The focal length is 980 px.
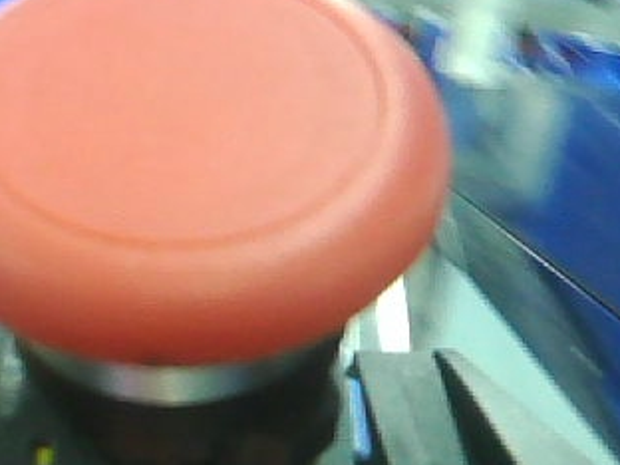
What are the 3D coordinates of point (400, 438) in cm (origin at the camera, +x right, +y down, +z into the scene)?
(0.9, 2.0, 10.0)

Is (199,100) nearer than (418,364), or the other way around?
(199,100)

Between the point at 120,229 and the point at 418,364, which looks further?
the point at 418,364

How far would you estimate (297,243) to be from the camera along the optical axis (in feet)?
0.238

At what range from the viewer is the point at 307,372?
0.286ft

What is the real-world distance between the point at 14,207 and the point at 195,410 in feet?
0.077

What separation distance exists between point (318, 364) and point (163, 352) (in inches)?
0.78

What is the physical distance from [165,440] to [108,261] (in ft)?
0.070

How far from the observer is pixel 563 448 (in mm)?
93

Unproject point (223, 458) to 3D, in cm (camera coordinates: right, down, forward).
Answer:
(-0.8, 2.0, 8.7)

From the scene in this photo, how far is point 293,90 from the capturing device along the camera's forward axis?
82mm

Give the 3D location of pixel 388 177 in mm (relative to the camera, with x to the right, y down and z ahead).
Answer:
(6, -4, 77)

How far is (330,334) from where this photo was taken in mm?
80

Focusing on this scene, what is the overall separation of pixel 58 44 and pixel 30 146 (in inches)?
0.50

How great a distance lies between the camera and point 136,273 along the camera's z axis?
0.230 feet

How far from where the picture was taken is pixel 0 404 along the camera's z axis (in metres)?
0.091

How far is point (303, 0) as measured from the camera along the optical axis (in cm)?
8.9

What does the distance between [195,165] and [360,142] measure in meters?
0.013

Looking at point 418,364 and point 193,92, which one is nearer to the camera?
point 193,92

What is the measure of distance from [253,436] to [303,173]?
1.00 inches

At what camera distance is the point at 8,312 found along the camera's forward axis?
7.2 centimetres
